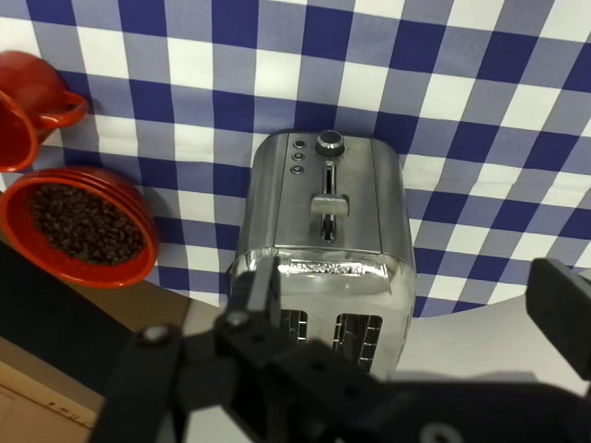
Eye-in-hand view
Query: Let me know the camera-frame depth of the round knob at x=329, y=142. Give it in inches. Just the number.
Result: 16
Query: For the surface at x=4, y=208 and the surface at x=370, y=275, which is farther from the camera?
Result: surface at x=4, y=208
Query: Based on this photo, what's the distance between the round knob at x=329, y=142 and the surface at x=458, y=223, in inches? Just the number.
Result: 8
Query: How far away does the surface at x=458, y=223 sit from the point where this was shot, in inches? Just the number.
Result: 20
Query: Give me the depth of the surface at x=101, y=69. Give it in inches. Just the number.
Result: 17
